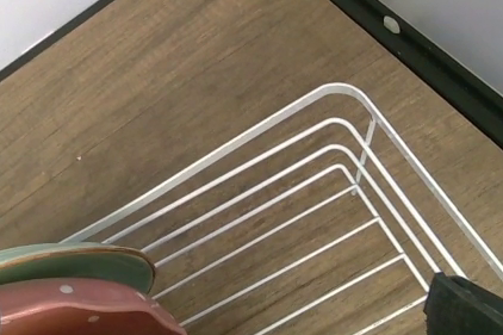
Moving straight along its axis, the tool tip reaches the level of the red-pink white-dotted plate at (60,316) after 9.5 cm.
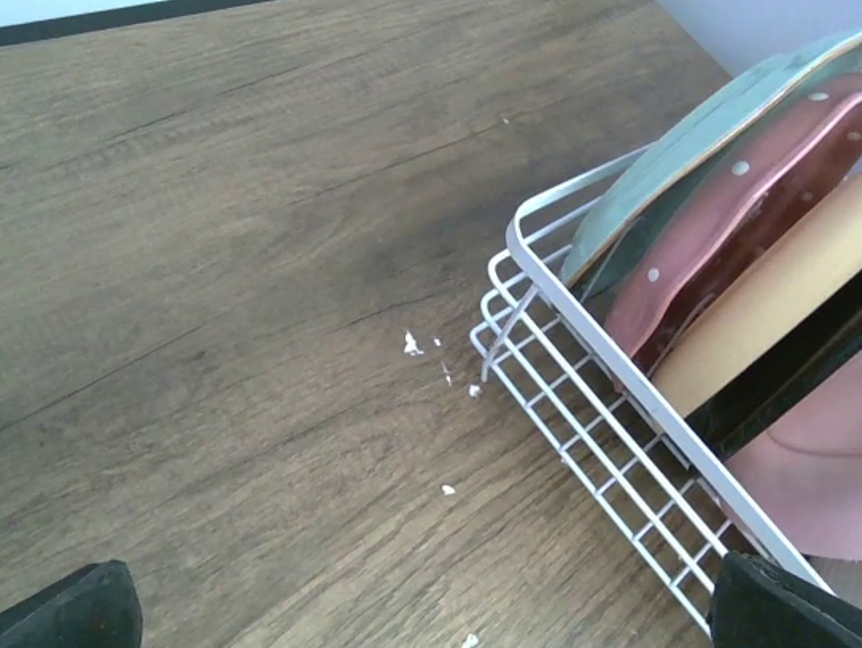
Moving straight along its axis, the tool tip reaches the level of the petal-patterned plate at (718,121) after 20.4 cm.
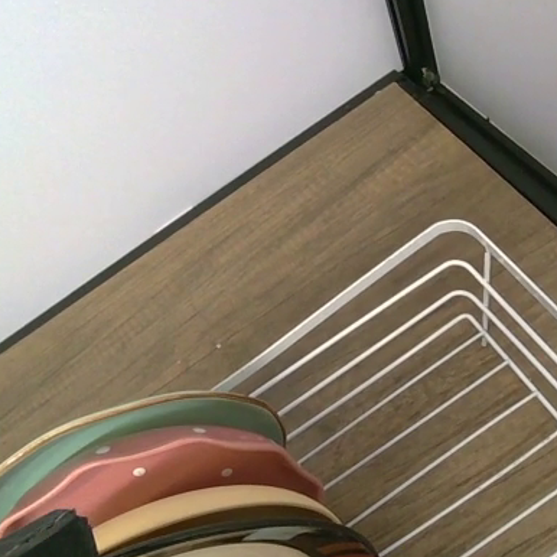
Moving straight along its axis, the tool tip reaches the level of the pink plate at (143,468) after 14.5 cm.
